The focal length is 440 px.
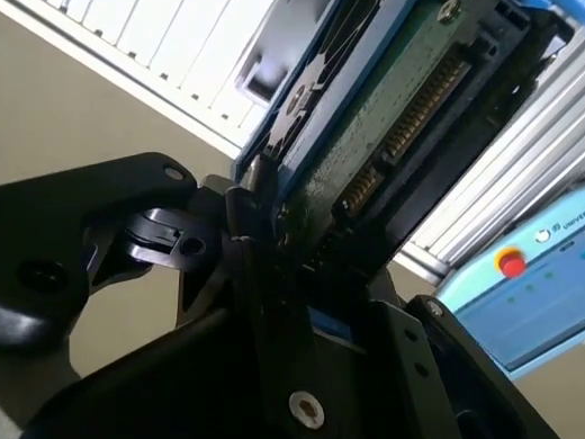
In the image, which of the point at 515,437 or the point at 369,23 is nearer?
the point at 515,437

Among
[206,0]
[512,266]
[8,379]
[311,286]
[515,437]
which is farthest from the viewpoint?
[512,266]

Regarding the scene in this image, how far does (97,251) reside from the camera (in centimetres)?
8.7

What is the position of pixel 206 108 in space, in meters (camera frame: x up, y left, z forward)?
(0.129, 0.101, 0.513)

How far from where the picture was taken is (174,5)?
46.1cm

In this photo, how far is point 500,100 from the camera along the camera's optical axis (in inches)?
3.55

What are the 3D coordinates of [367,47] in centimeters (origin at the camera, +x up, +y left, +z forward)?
(4.6, -2.0, 11.8)

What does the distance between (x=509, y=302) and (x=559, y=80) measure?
28.7 cm

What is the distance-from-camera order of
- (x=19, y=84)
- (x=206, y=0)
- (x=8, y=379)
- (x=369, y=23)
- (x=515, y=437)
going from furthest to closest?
(x=19, y=84) > (x=206, y=0) > (x=369, y=23) > (x=515, y=437) > (x=8, y=379)

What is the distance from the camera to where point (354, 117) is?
0.113 m

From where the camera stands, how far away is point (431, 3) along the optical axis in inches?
4.06

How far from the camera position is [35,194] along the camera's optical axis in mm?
78

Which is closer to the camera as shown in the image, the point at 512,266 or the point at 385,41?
the point at 385,41

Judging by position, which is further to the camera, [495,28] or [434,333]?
[434,333]

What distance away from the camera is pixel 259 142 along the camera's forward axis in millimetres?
186

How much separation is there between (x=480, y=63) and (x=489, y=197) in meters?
0.527

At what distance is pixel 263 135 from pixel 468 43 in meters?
0.107

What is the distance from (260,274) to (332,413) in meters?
0.030

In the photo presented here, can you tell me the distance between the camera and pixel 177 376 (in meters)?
0.066

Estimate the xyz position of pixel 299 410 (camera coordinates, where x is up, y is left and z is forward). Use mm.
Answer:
(-28, -1, 64)

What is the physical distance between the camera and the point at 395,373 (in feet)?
0.270

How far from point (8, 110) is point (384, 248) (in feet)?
5.173

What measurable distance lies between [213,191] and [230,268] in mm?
31
